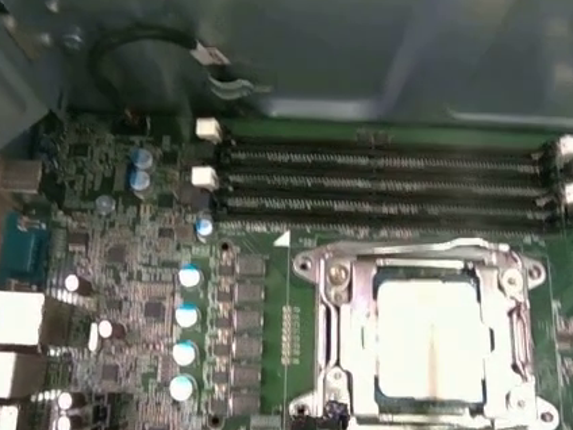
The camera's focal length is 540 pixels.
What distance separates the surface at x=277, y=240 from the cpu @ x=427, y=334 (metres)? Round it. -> about 0.07 metres
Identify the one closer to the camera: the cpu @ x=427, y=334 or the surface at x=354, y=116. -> the cpu @ x=427, y=334
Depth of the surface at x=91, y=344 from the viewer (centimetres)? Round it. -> about 20 centimetres
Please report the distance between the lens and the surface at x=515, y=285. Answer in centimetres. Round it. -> about 21 centimetres
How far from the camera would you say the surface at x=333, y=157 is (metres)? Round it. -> about 0.23 metres
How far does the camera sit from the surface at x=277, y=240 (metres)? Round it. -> about 0.22 metres
